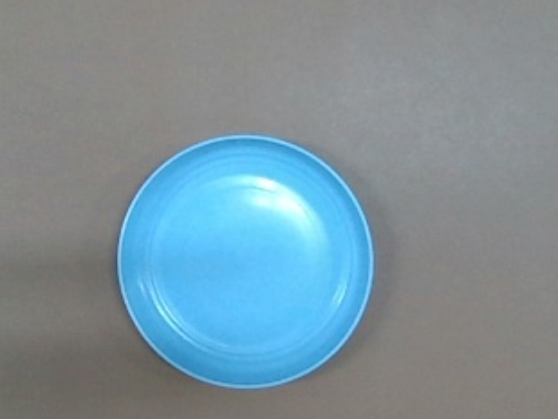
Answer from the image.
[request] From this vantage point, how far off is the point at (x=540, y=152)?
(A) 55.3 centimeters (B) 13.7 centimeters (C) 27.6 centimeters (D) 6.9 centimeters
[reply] (A) 55.3 centimeters
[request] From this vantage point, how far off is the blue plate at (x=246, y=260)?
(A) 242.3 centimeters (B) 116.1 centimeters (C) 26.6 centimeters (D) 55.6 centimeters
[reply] (D) 55.6 centimeters
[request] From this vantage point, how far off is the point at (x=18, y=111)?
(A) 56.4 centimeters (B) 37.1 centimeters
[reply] (A) 56.4 centimeters
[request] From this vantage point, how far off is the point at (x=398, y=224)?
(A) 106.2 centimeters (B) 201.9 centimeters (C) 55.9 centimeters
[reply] (C) 55.9 centimeters
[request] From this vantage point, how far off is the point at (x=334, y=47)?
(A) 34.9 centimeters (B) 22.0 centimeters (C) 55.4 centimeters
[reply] (C) 55.4 centimeters
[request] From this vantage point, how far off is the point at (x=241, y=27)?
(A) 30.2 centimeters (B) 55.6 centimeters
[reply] (B) 55.6 centimeters
